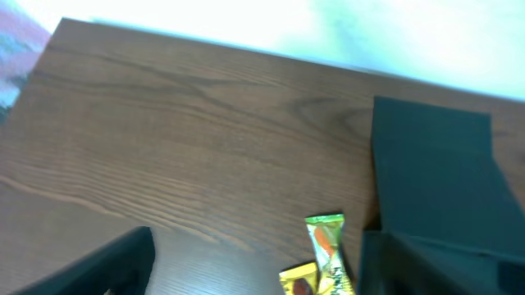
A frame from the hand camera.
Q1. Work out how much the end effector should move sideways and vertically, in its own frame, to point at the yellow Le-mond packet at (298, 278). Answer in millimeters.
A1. 49 mm right, 269 mm down

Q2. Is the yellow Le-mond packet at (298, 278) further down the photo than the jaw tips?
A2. yes

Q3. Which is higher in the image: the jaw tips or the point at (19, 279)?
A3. the jaw tips

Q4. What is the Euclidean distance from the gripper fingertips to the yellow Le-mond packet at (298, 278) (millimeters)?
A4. 334 mm

